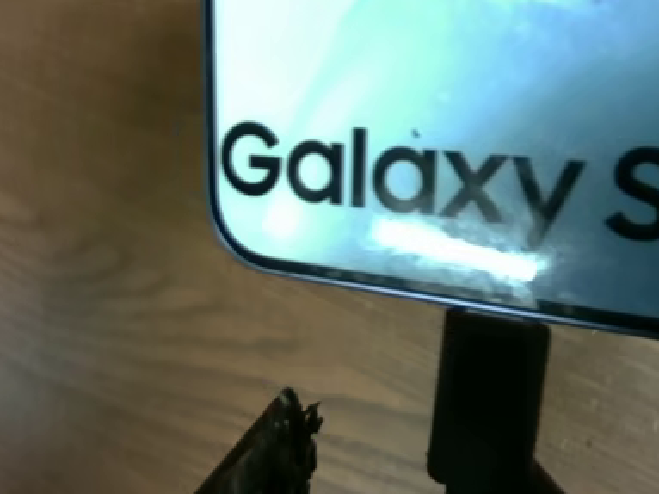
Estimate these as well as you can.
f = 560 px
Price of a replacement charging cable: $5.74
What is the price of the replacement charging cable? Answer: $5.74
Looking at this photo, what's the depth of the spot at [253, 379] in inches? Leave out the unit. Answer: 10.5
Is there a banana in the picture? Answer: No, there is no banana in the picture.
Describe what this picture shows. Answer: A shiny, pale blue-green item with a rounded corner and the word "Galaxy" in black sits above a brown wood-grain surface, with dark pieces along the bottom edge.
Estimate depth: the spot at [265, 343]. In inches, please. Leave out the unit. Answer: 10.4
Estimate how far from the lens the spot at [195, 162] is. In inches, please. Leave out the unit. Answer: 11.7
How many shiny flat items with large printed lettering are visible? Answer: Just one
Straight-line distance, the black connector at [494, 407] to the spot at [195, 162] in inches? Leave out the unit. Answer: 9.9
